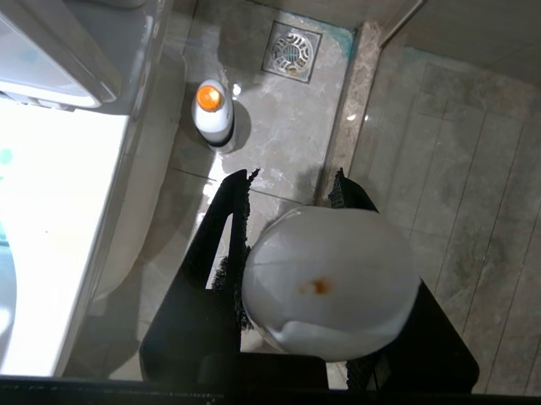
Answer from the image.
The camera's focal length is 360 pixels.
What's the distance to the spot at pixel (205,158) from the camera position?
About 73.4 centimeters
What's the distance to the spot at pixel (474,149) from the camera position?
About 77.4 centimeters
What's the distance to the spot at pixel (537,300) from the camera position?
About 78.9 centimeters
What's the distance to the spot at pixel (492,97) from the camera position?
About 77.6 centimeters
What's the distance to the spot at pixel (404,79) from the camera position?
About 76.1 centimeters
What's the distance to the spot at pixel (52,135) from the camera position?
About 33.3 centimeters
